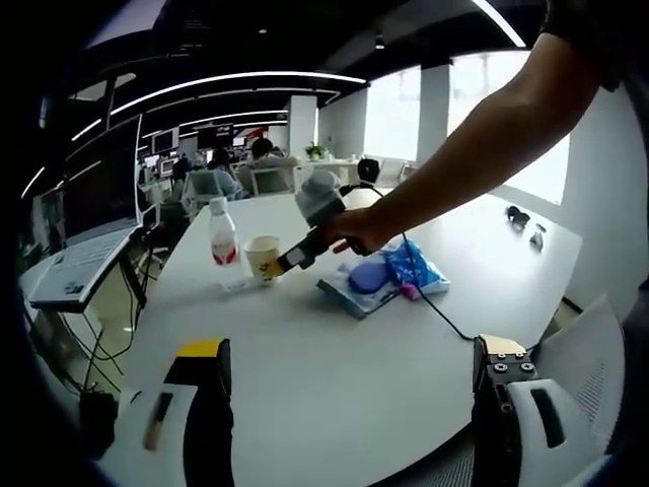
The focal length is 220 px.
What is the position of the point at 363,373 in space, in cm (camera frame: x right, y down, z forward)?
(2.4, 15.8, 24.1)

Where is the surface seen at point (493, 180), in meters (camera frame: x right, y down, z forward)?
(0.175, -0.082, 0.199)

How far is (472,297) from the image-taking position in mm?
378

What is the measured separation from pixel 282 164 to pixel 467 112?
2.482m

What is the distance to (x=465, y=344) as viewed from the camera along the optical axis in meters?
0.274

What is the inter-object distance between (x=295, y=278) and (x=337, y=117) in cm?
618.3

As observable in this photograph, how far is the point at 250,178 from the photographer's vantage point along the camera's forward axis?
1.802 m

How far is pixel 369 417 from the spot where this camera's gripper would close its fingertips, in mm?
152

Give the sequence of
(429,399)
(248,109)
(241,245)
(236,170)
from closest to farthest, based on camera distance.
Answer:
(429,399), (241,245), (236,170), (248,109)

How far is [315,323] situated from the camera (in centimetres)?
32.1

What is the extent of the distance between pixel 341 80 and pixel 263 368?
5606mm

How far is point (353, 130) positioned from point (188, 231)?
16.311ft

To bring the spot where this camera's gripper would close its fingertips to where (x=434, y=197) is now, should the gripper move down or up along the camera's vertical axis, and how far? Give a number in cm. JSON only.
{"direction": "up", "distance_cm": 11.5}

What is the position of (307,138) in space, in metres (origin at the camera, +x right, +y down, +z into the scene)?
(-0.988, -2.953, 5.080)

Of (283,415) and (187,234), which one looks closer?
(283,415)

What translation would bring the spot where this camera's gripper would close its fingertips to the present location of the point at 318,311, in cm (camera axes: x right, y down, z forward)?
(-4.1, 5.2, 22.0)

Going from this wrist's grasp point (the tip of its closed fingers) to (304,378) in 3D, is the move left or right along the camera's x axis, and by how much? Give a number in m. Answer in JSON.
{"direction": "left", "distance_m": 0.048}

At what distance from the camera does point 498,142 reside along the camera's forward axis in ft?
0.550

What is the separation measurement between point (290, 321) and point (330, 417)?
0.169 m

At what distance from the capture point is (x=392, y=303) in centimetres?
36.8

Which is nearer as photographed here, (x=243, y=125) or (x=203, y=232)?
(x=203, y=232)

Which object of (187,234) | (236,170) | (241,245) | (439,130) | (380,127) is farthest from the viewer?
(380,127)

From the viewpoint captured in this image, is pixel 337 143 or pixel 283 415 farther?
pixel 337 143

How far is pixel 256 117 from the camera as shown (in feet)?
16.079

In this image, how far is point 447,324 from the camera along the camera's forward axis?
0.317 metres

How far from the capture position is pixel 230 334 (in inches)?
11.00

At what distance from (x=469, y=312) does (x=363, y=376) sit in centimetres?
23.4
